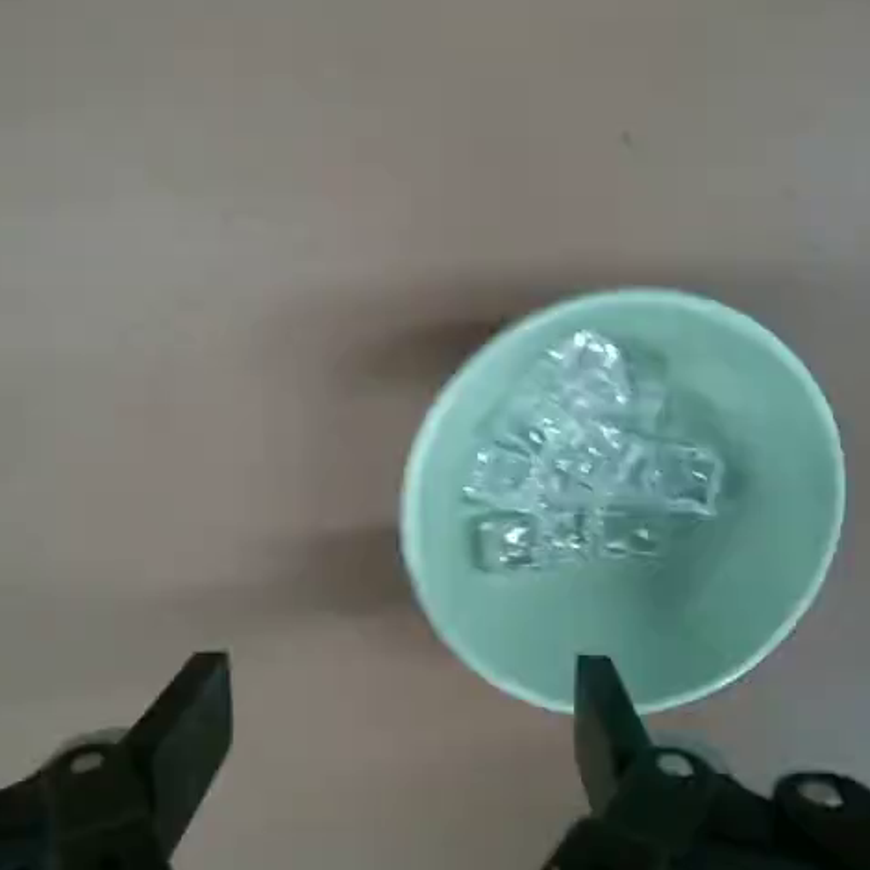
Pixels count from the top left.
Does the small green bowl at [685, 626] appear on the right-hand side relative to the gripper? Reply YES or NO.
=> YES
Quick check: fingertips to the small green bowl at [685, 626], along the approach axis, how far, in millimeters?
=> roughly 72 millimeters
